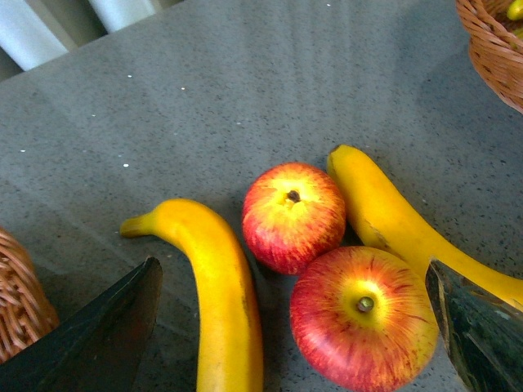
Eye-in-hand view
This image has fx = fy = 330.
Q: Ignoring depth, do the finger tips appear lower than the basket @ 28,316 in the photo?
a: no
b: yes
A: a
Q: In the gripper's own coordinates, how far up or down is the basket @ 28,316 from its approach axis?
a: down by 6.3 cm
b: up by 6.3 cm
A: a
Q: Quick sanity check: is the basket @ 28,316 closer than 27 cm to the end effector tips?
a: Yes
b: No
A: a
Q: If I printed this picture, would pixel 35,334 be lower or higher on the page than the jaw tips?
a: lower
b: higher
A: a
